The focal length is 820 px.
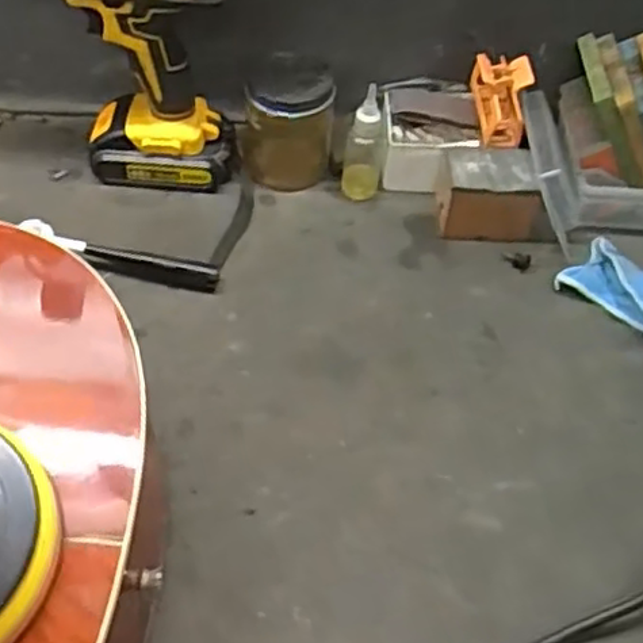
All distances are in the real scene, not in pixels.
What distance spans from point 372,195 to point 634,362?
244 millimetres

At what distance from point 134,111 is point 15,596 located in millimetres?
423

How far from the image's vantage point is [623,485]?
52.7 cm

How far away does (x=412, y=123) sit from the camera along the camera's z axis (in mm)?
674

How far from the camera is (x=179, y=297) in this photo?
0.605 metres

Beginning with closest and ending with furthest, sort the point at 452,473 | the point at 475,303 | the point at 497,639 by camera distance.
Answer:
1. the point at 497,639
2. the point at 452,473
3. the point at 475,303

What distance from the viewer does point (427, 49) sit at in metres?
0.681

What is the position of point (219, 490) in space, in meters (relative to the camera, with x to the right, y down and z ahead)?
(-0.063, 0.105, 0.513)

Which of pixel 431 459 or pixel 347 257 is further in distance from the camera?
pixel 347 257

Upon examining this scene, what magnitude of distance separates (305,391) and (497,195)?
214 millimetres

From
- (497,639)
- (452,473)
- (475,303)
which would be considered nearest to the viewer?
(497,639)

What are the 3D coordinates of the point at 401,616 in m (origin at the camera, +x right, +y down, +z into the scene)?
(0.046, 0.168, 0.472)

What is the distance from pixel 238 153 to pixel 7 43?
8.18 inches

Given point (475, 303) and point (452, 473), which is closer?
point (452, 473)

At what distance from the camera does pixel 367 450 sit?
53.5 centimetres

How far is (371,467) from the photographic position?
0.529 m

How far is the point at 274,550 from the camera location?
493mm

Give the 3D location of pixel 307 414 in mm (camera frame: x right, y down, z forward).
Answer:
(-9, 62, 552)

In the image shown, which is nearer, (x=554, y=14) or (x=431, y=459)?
(x=431, y=459)

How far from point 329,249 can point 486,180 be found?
131 millimetres

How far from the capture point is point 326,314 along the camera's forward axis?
1.987ft

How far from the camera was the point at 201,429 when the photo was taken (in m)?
0.538

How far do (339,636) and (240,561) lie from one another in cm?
7.2
